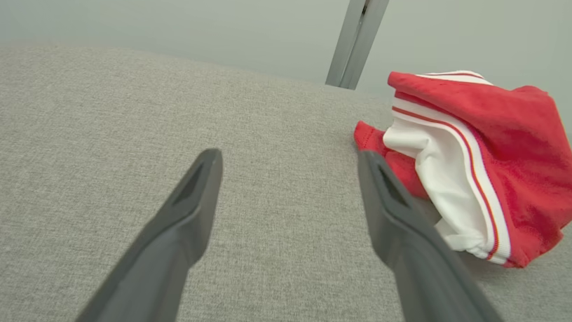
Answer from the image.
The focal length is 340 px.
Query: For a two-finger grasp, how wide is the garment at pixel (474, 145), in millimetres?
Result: Something like 154 millimetres.
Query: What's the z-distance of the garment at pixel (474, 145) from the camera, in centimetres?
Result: 24.5 centimetres or so.
